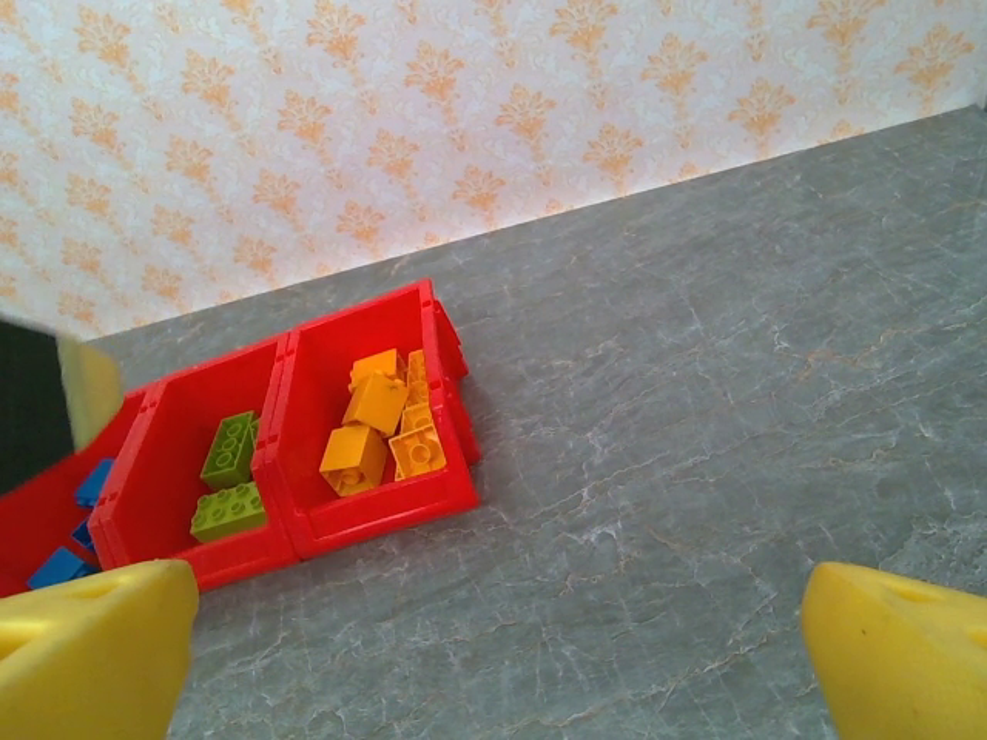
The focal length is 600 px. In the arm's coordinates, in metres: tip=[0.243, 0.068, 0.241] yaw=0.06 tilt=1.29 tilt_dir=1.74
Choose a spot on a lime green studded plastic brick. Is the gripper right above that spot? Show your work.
Lime green studded plastic brick: at (227, 512)
Spot straight below the gripper: below the image
Error right in the image: about -0.285 m
Error up in the image: about 0.201 m
Image right, in the arm's axes = (cos(yaw), sin(yaw)) = (cos(0.06), sin(0.06)) = (0.998, 0.060)
Image up, in the arm's axes = (-sin(yaw), cos(yaw)) = (-0.060, 0.998)
Move = error right * image right + error up * image up = -0.285 * (0.998, 0.060) + 0.201 * (-0.060, 0.998) = (-0.296, 0.183) m
Target = tip + move = (0.243, 0.068) + (-0.296, 0.183) = (-0.053, 0.251) m
Length of the move = sqrt((-0.296)^2 + 0.183^2) = 0.348 m
Lined up (within 0.02 m)? 0.348 >= 0.02, so no
